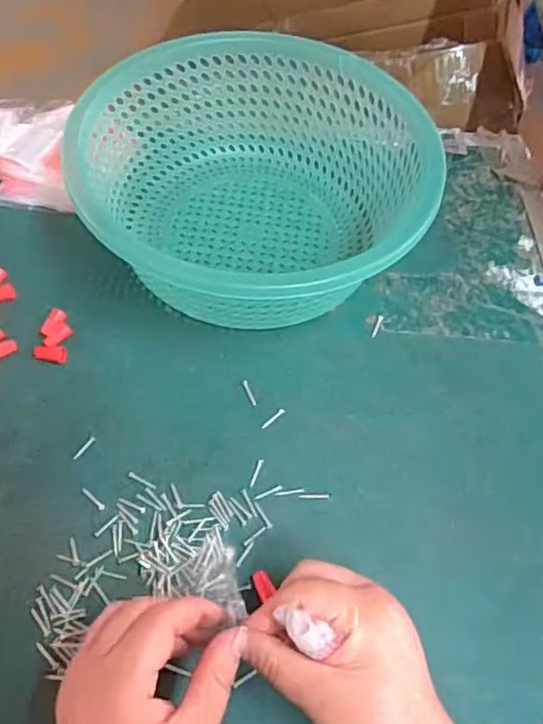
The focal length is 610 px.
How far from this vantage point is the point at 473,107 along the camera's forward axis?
1.00 meters

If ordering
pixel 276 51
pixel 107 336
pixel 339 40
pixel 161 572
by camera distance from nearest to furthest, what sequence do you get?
pixel 161 572 < pixel 107 336 < pixel 276 51 < pixel 339 40

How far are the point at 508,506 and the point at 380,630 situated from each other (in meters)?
0.17

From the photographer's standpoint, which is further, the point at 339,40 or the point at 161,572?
the point at 339,40

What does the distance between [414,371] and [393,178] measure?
0.534 ft

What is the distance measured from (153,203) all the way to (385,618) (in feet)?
1.29

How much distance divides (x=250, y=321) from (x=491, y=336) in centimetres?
19.5

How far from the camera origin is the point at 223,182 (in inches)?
22.13

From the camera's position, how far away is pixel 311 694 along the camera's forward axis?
291mm

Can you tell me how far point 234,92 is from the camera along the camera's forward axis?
1.777 feet

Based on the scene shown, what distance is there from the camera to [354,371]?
0.47m

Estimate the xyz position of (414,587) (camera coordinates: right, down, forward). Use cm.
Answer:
(9.2, 14.5, 39.5)

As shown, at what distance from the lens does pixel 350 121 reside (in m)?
0.53

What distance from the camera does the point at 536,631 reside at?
0.39m

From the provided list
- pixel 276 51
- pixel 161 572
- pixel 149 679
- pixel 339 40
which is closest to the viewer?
pixel 149 679

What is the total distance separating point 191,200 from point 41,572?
0.33m

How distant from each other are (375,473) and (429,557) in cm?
6.4

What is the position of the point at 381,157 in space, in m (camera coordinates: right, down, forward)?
(0.094, -0.176, 0.522)

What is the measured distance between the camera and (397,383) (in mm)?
465

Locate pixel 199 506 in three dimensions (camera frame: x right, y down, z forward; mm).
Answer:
(-48, 96, 406)

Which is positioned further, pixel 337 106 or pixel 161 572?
pixel 337 106

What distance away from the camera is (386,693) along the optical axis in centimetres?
28.6

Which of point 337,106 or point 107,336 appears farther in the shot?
point 337,106
